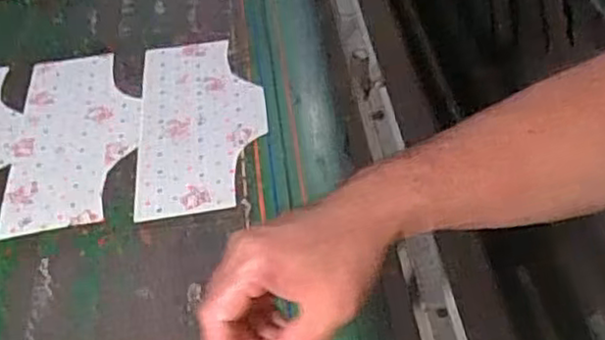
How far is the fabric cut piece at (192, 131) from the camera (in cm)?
84.0
